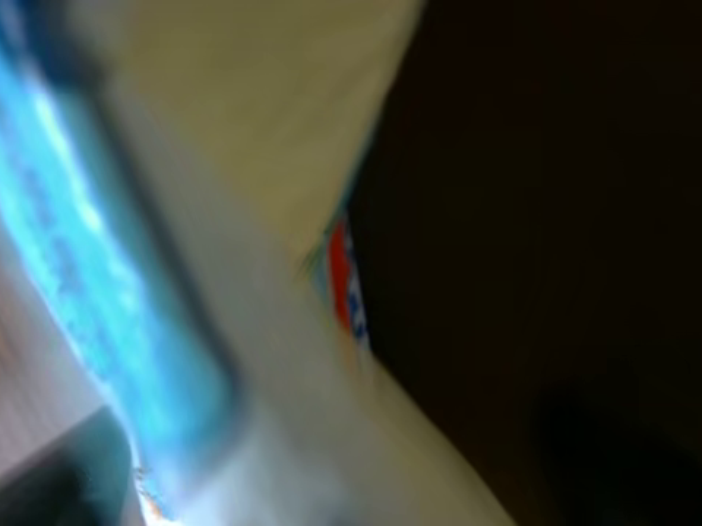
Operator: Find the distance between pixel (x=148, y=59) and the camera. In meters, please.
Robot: 0.115 meters
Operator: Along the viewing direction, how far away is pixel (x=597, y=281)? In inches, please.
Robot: 3.5 inches
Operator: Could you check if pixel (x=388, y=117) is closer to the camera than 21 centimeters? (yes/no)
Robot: Yes
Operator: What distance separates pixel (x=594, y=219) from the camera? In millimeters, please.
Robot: 86 millimeters
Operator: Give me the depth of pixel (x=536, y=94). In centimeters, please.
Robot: 8.4 centimeters
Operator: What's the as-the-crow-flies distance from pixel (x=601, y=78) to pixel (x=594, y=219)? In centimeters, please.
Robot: 2.4 centimeters
